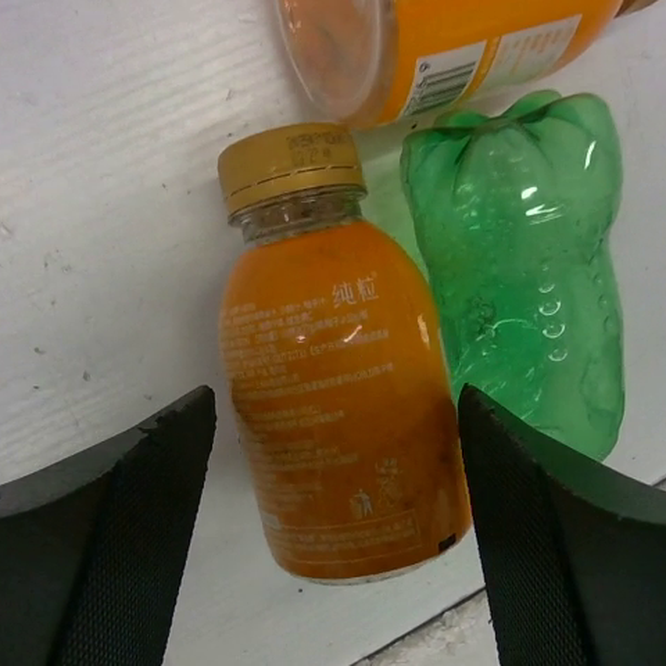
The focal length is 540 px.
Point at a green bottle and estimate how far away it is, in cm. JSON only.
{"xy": [512, 193], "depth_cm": 14.0}
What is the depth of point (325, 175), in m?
0.141
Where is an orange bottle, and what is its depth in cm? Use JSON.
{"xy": [333, 357], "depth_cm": 12.5}
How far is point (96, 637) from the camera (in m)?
0.087
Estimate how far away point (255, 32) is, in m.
0.163
